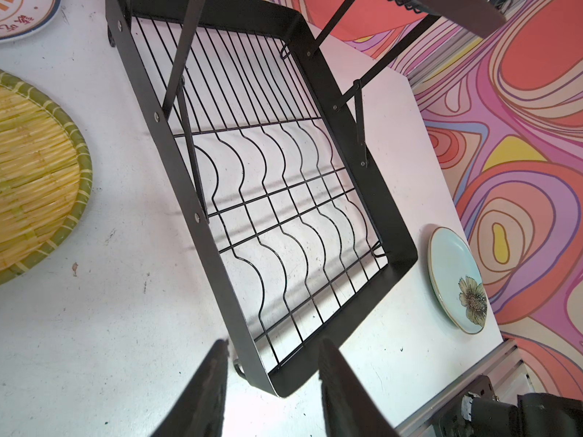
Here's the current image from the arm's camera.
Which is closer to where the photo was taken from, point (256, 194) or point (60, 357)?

Point (60, 357).

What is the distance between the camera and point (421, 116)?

Roughly 810 mm.

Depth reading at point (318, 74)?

Roughly 399 mm.

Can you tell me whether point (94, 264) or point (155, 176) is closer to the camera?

Point (94, 264).

